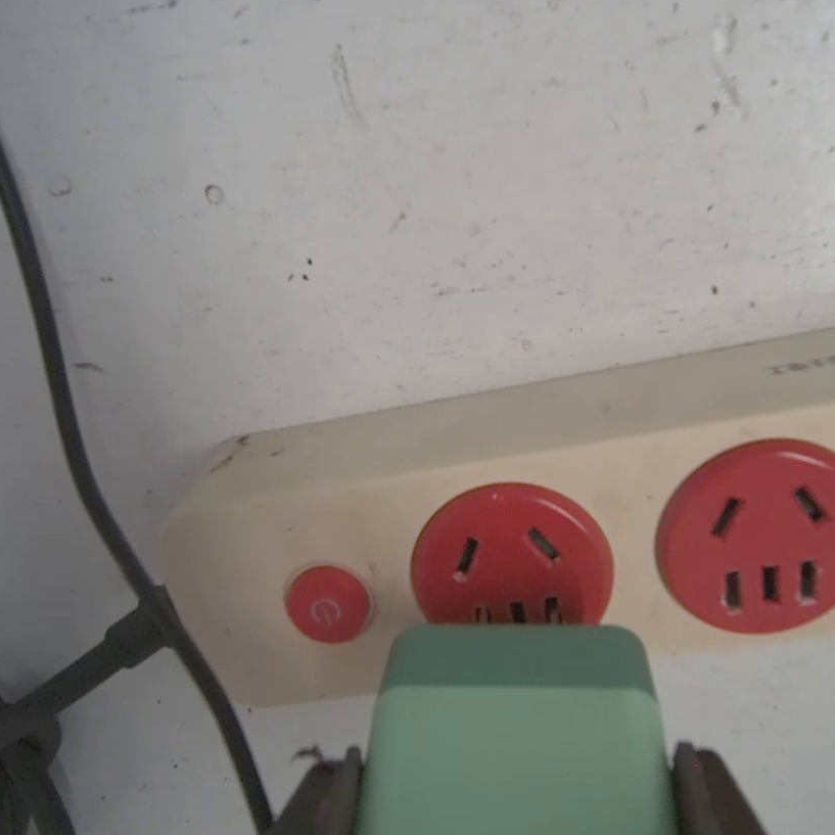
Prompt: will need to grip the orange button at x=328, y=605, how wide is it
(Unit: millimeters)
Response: 16 mm

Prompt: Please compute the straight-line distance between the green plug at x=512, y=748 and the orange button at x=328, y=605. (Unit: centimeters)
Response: About 5.1 cm apart.

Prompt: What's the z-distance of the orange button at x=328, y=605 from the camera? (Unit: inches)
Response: Roughly 5.0 in from the viewpoint.

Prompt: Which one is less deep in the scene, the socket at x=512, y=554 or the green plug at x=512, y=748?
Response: The green plug sits closer.

